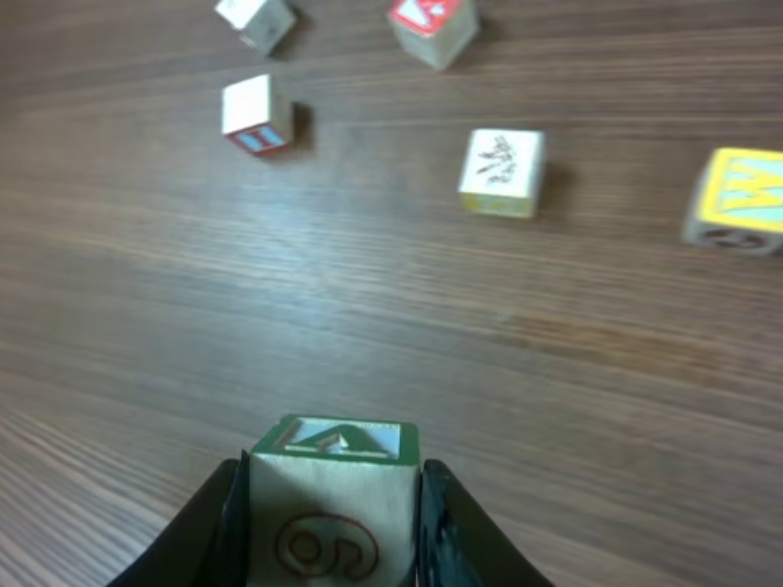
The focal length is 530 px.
**If the yellow cube at pixel (749, 209) and the red-numbered cube at pixel (255, 108) swapped places, would the yellow cube at pixel (749, 209) end up closer to the camera than it is now?**
no

**Moving straight from the camera at a steady speed, which of the red-numbered cube at pixel (255, 108) or the yellow cube at pixel (749, 209) would be reached later?**
the red-numbered cube

**Facing the camera, which way do I nudge the yellow cube at pixel (749, 209) so it gets nearer the cream cube at pixel (501, 178), my left or right?**
right

**With a barrier placed midway between the yellow cube at pixel (749, 209) and the cream cube at pixel (501, 178), which side of it in the image, right or left, would the arm reach to grab the cream cube at pixel (501, 178)?**
left

